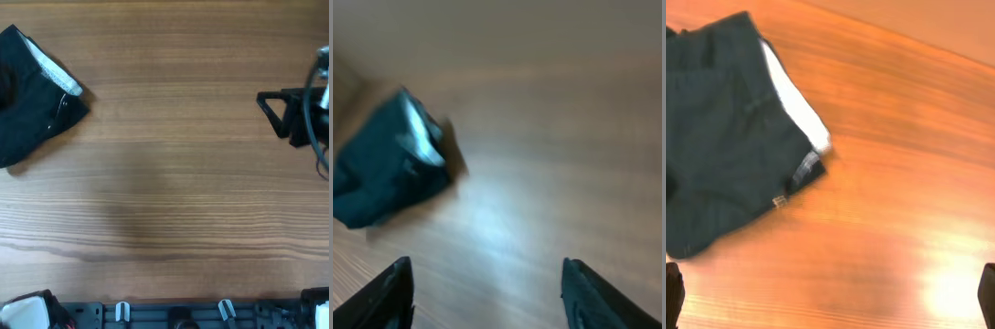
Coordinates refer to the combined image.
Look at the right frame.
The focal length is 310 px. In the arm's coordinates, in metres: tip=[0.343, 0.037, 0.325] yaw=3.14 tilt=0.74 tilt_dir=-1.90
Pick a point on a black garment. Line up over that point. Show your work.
Black garment: at (682, 159)
Where the gripper would land: (760, 251)
Offset right in the picture ≈ -0.100 m
Offset up in the picture ≈ 0.106 m
Picture right, in the arm's axes = (cos(yaw), sin(yaw)) = (cos(3.14), sin(3.14)) = (-1.000, 0.002)
Picture up, in the arm's axes = (-sin(yaw), cos(yaw)) = (-0.002, -1.000)
Move = offset right × picture right + offset up × picture up = -0.100 × (-1.000, 0.002) + 0.106 × (-0.002, -1.000) = (0.100, -0.106) m
Target = tip + move = (0.343, 0.037) + (0.100, -0.106) = (0.443, -0.069) m
Distance to move = √(0.100² + (-0.106)²) = 0.146 m
Lined up before moving (within 0.02 m)? 0.146 ≥ 0.02, so no
